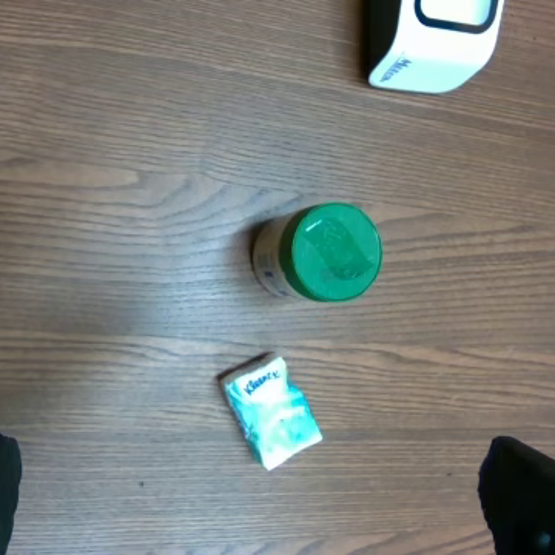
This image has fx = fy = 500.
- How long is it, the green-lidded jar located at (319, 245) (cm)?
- It's 9.3 centimetres long.
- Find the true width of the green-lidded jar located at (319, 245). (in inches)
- The green-lidded jar located at (319, 245): about 2.4 inches.
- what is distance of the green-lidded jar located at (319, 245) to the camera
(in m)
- Its depth is about 0.321 metres.
